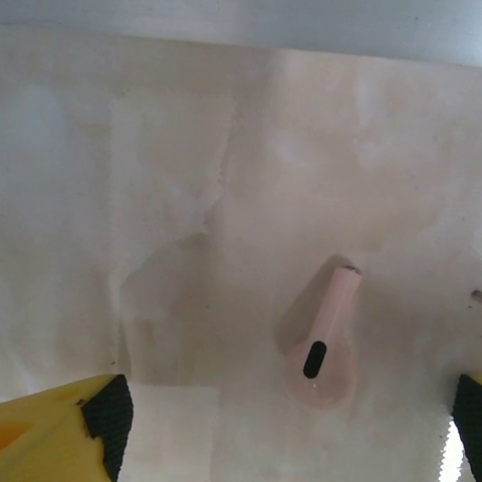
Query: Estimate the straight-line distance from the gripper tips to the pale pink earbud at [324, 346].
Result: 1.7 cm
